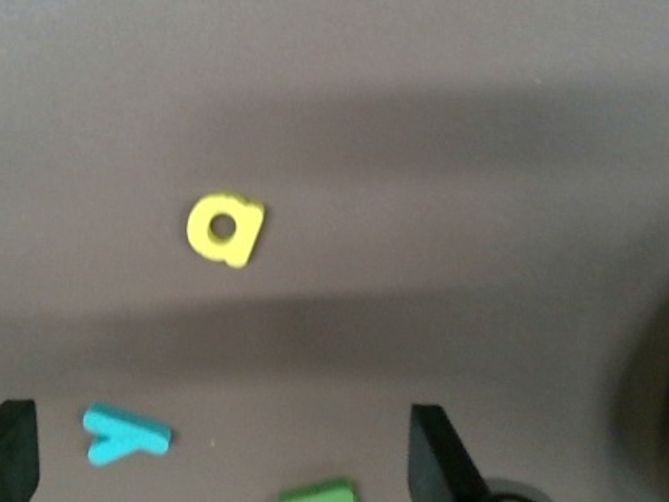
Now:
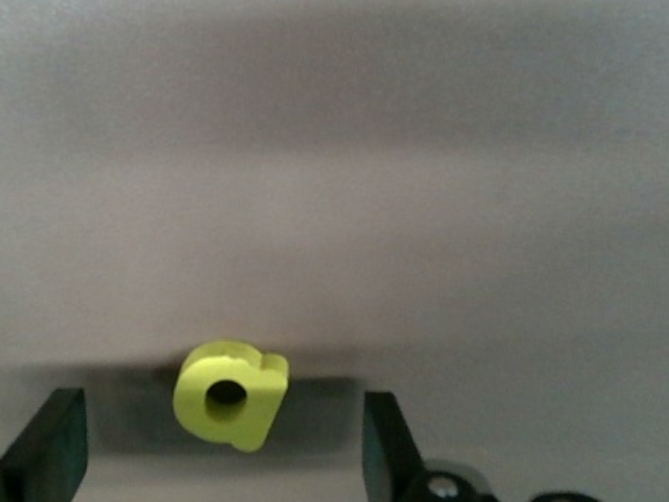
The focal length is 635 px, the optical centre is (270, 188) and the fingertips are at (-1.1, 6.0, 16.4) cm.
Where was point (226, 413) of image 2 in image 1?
[222, 239]
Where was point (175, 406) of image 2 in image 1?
[185, 230]
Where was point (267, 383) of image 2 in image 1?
[250, 213]
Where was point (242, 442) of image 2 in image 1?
[234, 258]
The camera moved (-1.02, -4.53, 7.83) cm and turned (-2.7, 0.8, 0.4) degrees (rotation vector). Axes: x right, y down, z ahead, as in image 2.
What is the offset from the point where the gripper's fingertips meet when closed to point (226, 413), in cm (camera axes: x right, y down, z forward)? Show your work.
In image 1: (222, 239)
Lens distortion: small
Corrected for the turn = (222, 239) rotated by (2.7, -0.8, -0.4) degrees = (213, 209)
Disparity in y = 209 - 413 = -204 px
Pixels from centre = 209 - 188 = 21 px
Depth = (focal length · move down - pixels from centre · move ahead) / disparity = (635 · (-4.53) - 21 · 7.83) / (-204) = (-2876.55 - 164.43) / (-204) = -3040.98 / (-204) = 14.9 cm
Right of the camera = (x - centre x) · depth / focal length = (226 - 270) · 14.9 / 635 = -1.0 cm
Down from the camera = (y - centre y) · depth / focal length = (413 - 188) · 14.9 / 635 = 5.3 cm
Offset = (right, down, depth) - fingertips = (-1.0, 5.3, 14.9) - (-1.1, 6.0, 16.4) = (0.1, -0.7, -1.5) cm
Would closing now pinch that exact spot? yes
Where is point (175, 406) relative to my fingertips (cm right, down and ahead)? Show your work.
In image 1: (185, 230)
Lens distortion: small
Corrected for the turn = (185, 230) rotated by (2.7, -0.8, -0.4) degrees = (176, 201)
Disparity in y = 201 - 406 = -205 px
Pixels from centre = 201 - 188 = 13 px
Depth = (focal length · move down - pixels from centre · move ahead) / disparity = (635 · (-4.53) - 13 · 7.83) / (-205) = (-2876.55 - 101.79) / (-205) = -2978.34 / (-205) = 14.5 cm
Right of the camera = (x - centre x) · depth / focal length = (175 - 270) · 14.5 / 635 = -2.2 cm
Down from the camera = (y - centre y) · depth / focal length = (406 - 188) · 14.5 / 635 = 5.0 cm
Offset = (right, down, depth) - fingertips = (-2.2, 5.0, 14.5) - (-1.1, 6.0, 16.4) = (-1.1, -1.0, -1.9) cm
Would closing now pinch that exact spot? maybe
